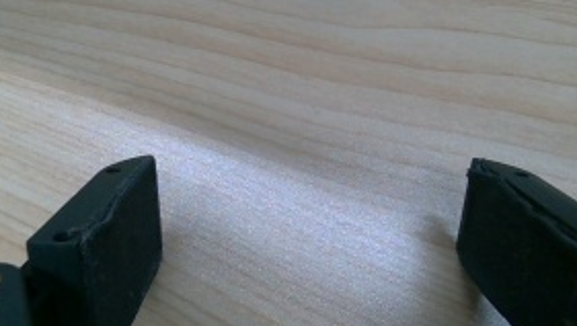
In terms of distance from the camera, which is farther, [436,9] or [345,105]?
[436,9]

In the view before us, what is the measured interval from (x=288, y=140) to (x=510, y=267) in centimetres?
6.2

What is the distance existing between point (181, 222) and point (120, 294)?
1.45 inches

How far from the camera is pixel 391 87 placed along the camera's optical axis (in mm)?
129

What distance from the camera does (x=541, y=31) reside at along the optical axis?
0.466 feet

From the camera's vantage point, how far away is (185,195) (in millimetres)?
110

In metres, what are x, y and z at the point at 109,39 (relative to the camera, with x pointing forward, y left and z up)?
(0.134, 0.054, 0.037)

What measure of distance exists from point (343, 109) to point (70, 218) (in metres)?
0.08

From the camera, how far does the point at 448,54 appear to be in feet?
0.45

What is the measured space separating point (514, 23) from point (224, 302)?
0.402 feet

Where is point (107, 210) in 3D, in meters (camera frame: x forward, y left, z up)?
(0.068, 0.028, -0.007)

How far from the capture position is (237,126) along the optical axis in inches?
4.75

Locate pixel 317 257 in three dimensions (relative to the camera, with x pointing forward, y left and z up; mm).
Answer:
(103, -7, -22)

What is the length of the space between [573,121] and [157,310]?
0.393 feet

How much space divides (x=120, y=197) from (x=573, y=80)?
130mm

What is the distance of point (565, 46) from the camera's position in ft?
0.46

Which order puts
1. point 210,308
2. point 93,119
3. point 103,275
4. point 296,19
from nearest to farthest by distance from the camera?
point 103,275, point 210,308, point 93,119, point 296,19

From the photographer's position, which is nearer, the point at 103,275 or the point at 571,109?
the point at 103,275

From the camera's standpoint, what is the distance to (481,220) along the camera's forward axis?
0.278 ft

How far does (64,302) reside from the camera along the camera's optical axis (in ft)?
0.20

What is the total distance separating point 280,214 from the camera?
0.355ft

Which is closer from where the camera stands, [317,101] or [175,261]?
[175,261]

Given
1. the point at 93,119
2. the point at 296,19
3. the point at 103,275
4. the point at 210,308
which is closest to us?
the point at 103,275
